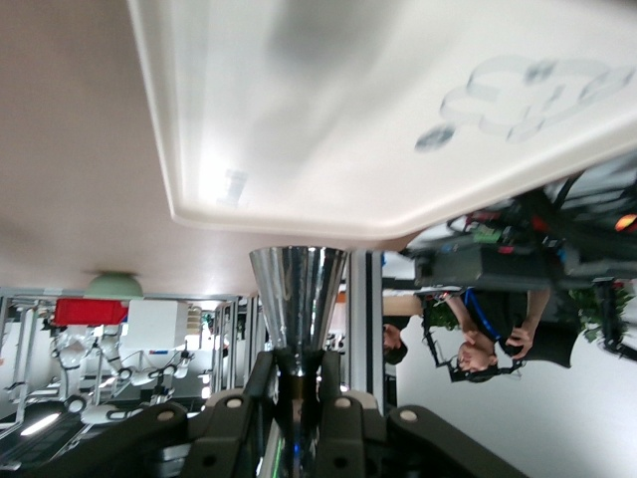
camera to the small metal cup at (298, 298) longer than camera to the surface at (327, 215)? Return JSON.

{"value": false}

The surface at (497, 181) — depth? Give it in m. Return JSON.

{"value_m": 0.261}

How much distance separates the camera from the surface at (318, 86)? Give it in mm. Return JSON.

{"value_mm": 161}

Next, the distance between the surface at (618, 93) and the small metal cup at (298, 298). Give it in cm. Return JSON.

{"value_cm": 16.1}

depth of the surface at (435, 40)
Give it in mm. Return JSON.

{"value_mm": 133}

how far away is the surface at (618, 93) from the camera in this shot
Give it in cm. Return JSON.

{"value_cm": 16.4}

